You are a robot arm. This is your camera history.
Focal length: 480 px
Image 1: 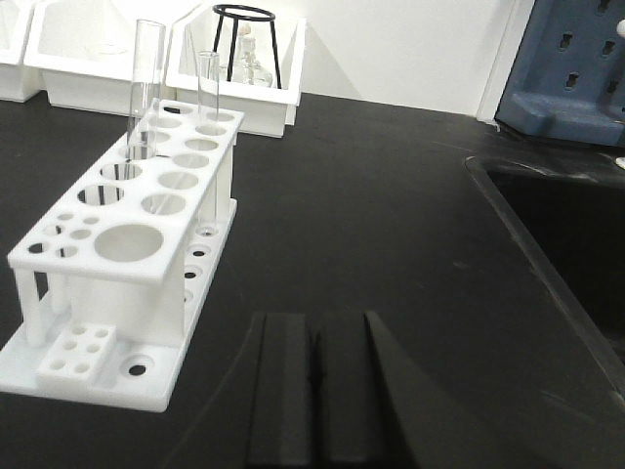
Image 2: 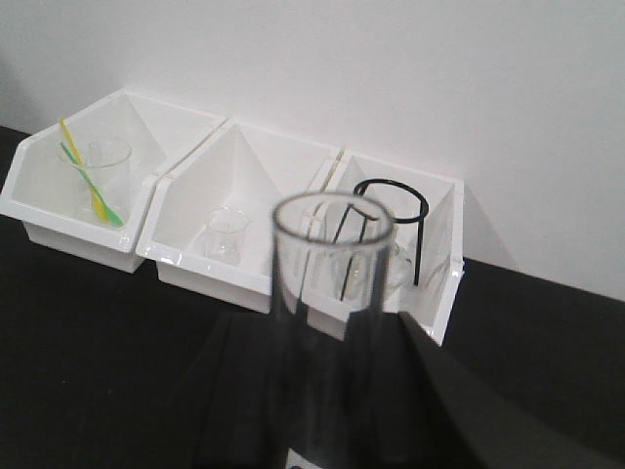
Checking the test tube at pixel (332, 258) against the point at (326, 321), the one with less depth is the test tube at pixel (332, 258).
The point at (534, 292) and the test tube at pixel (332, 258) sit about 61.2 centimeters from each other.
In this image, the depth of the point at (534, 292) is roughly 63.5 centimeters.
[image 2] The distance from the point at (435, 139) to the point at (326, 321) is 47.3 centimeters.
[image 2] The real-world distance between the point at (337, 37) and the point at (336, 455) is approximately 53.2 centimeters.
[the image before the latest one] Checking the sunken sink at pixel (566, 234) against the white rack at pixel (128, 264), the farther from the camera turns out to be the sunken sink.
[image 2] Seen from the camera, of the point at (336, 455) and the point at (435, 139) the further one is the point at (435, 139).
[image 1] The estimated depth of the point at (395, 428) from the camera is 7.3 centimeters.
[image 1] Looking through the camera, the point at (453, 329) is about 36.2 centimeters away.
